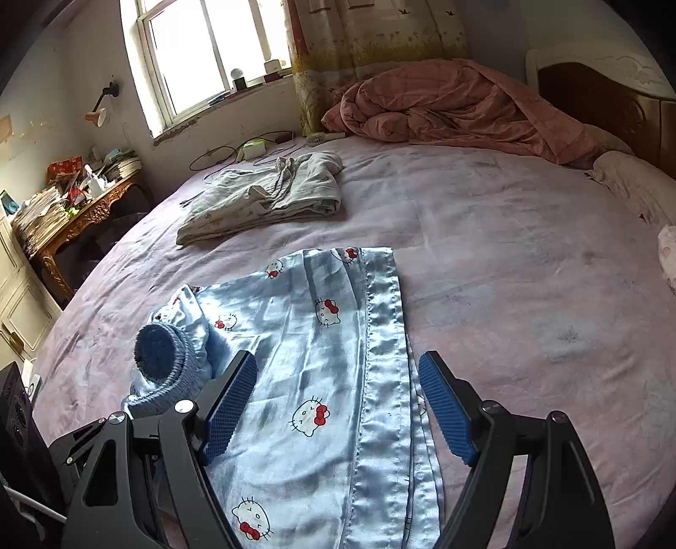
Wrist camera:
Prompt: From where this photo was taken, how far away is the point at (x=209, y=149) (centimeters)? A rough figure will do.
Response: 117 cm

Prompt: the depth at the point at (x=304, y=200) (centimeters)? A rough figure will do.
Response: 43 cm

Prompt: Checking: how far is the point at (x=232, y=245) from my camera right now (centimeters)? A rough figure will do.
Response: 41 cm

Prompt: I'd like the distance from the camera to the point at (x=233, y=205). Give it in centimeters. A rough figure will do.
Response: 44 cm

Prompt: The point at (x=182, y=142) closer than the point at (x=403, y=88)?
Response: no

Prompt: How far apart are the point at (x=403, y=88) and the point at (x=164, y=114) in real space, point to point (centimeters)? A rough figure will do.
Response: 147 cm

